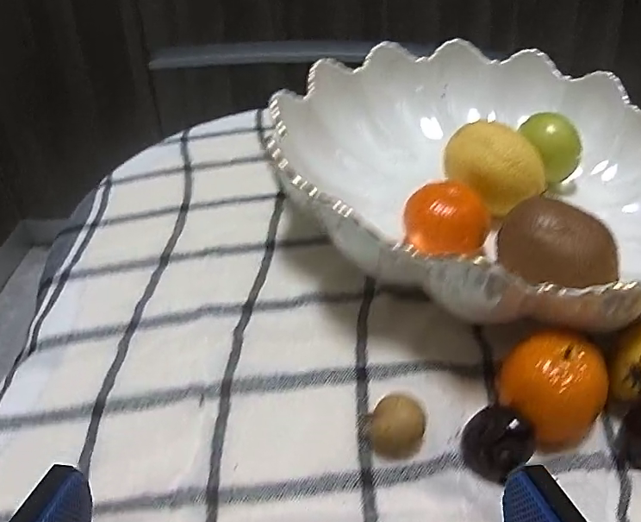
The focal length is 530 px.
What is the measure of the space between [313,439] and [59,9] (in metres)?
0.876

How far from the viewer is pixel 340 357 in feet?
0.800

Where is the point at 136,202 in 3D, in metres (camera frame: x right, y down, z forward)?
(-0.127, -0.043, 0.354)

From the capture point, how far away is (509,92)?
39.4 cm

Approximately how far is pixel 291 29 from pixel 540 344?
723 millimetres

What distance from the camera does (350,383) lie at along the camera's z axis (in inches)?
9.11

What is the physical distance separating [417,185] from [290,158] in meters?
0.109

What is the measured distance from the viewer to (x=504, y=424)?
18.6 cm

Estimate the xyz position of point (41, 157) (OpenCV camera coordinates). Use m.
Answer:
(-0.563, -0.225, 0.967)

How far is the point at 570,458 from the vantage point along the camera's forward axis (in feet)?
0.644

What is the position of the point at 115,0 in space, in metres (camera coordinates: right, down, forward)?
(-0.328, -0.440, 0.758)

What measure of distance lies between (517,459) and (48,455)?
195 millimetres

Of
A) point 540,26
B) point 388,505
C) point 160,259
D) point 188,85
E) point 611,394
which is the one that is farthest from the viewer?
point 188,85

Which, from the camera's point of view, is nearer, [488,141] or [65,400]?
[65,400]

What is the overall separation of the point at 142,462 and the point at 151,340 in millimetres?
70

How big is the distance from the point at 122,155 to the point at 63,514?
0.965m

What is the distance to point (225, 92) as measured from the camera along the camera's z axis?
33.95 inches

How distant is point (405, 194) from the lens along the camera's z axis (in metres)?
0.344

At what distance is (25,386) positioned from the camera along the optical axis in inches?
8.98

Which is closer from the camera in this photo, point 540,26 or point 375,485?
point 375,485

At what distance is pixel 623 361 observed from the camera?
0.201 meters

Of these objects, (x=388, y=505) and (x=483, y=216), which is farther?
(x=483, y=216)

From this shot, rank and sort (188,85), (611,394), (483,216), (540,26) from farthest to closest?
(188,85), (540,26), (483,216), (611,394)
